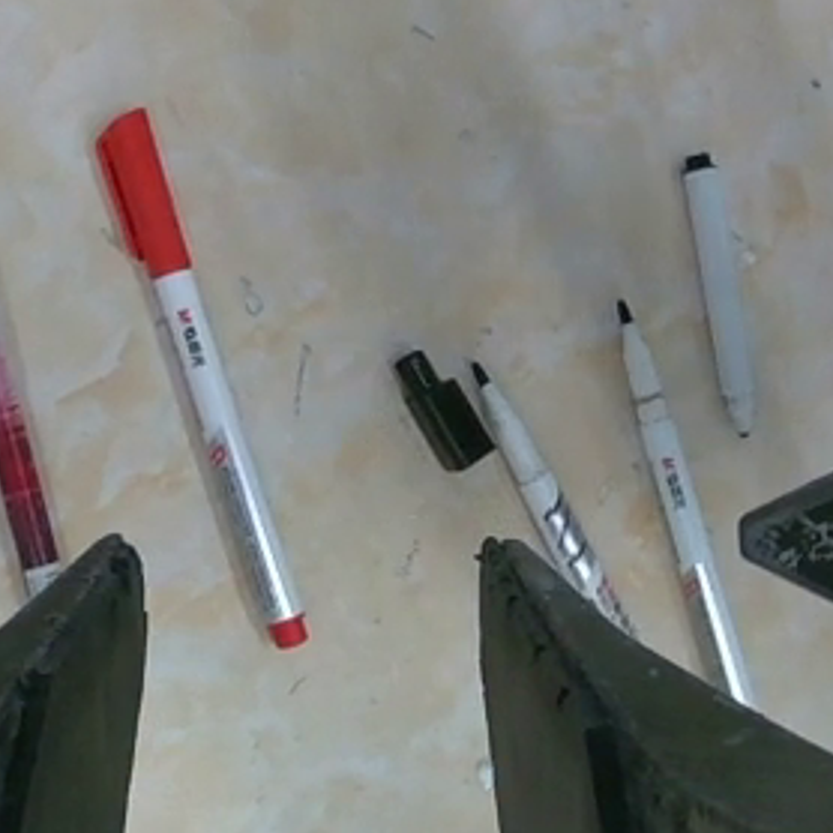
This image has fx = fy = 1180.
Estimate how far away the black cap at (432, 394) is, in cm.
31.7
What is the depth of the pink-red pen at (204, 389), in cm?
29.7
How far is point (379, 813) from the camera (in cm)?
31.3
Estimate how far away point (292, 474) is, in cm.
31.1
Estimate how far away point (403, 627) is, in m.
0.317
